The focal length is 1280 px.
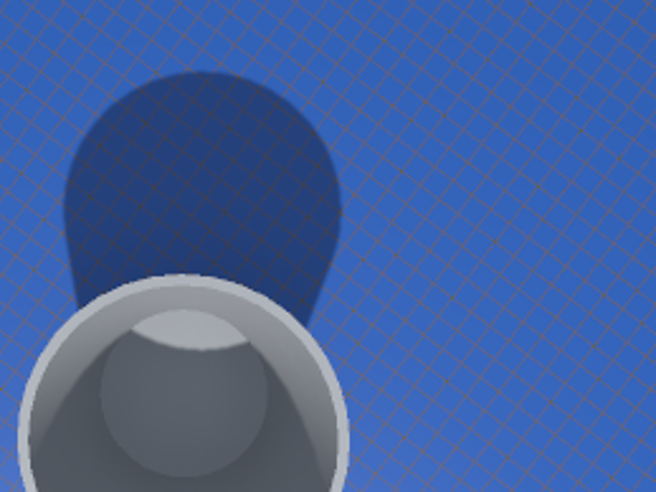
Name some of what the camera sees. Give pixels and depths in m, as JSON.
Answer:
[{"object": "cup", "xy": [183, 440], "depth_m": 0.444}]

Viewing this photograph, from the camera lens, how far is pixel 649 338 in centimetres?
46.4

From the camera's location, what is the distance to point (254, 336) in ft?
1.391

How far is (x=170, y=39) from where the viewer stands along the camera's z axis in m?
0.443

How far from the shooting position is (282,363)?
40.8 centimetres

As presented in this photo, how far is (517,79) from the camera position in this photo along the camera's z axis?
457 mm

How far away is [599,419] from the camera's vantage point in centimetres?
46.3
